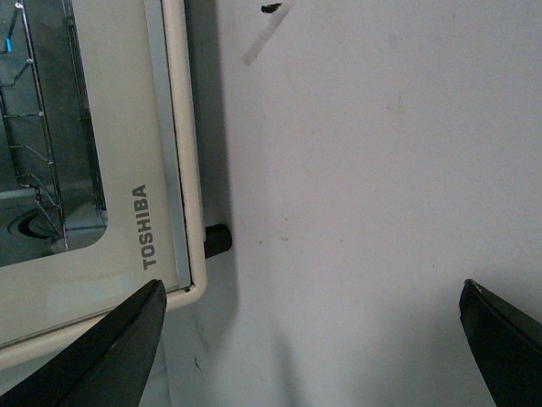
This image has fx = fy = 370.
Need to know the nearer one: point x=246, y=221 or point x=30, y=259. point x=30, y=259
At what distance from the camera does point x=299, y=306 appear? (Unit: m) 0.170
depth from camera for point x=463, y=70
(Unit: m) 0.090
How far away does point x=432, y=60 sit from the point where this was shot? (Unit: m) 0.096
